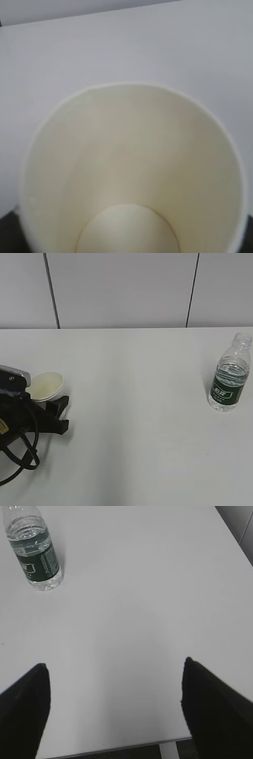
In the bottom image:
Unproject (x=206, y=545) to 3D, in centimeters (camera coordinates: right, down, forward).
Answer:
(15.4, -16.7, 50.1)

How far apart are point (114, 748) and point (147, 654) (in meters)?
0.130

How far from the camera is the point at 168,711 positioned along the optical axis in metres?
0.331

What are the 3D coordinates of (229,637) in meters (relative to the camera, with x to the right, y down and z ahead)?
(0.152, 0.007, 0.389)

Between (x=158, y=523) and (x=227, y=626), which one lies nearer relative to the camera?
(x=227, y=626)

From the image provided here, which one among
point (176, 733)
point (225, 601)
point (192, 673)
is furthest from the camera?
point (225, 601)

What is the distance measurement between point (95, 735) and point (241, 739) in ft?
0.869

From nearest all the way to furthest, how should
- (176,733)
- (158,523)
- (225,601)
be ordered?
(176,733), (225,601), (158,523)

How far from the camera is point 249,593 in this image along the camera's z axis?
1.426 ft

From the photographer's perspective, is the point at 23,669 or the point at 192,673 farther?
the point at 23,669

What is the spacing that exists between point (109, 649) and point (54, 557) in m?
0.173

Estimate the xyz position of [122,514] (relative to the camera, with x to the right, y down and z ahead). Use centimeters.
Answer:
(-0.8, -26.0, 56.2)

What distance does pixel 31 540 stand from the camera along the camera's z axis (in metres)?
0.358

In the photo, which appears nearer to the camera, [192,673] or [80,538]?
[192,673]

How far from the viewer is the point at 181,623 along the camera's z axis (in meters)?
0.403

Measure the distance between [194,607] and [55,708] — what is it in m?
0.257

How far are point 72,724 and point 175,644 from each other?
0.179 meters

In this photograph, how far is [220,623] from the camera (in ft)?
1.319

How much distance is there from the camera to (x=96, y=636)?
392 mm

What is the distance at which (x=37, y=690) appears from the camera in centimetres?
10.3

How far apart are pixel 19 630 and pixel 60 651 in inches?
3.06

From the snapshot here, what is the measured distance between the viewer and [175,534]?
52.2 cm

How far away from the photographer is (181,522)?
0.542m
